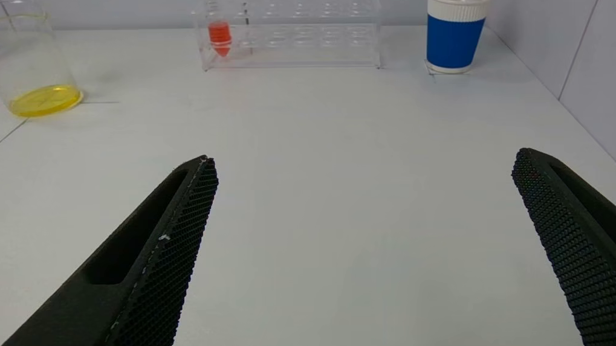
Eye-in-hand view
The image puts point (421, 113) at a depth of 420 mm.
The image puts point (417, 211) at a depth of 304 mm.
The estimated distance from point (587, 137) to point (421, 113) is 164 mm.
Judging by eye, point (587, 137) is 370 mm from the camera.
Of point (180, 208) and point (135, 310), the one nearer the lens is point (135, 310).
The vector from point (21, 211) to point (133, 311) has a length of 320 mm.
